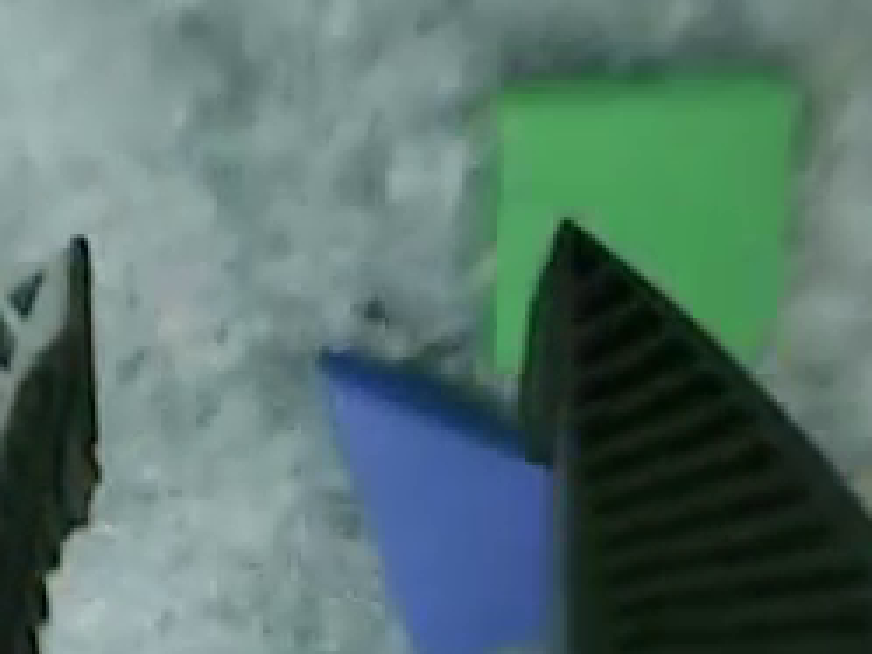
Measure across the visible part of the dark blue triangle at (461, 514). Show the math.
True size: about 4.0 cm
Edges: (413, 368), (507, 650)
Size in pixels = sqrt((507 - 413)^2 + (650 - 368)^2) = 297 px
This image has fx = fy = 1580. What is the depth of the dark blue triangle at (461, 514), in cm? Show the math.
Distance from the camera = focal length * true size / size in pixels = 1580 * 4.0 / 297 = 21.3 cm
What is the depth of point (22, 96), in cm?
19.0
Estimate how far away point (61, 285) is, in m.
0.119
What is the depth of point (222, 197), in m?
0.195
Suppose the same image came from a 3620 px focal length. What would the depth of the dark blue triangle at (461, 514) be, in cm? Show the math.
Distance from the camera = focal length * true size / size in pixels = 3620 * 4.0 / 297 = 48.8 cm
